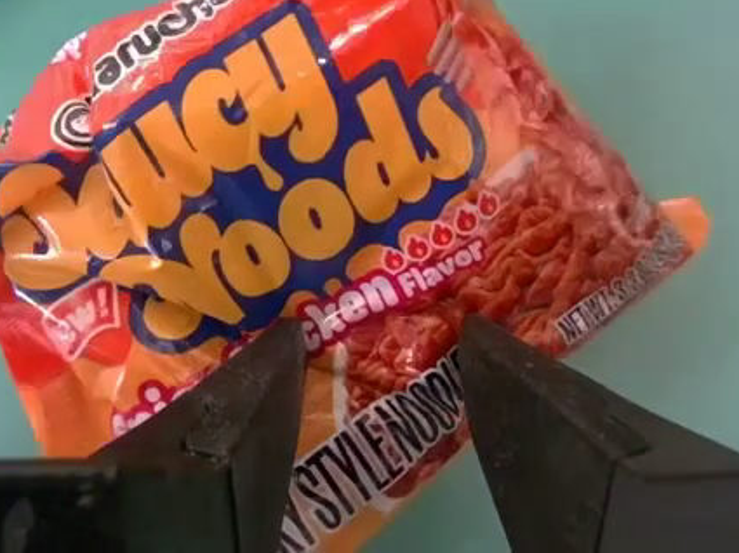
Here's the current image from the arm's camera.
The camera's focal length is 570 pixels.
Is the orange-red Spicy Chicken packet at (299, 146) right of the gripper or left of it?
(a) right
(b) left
b
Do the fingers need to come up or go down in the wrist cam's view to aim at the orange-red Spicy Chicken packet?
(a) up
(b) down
a
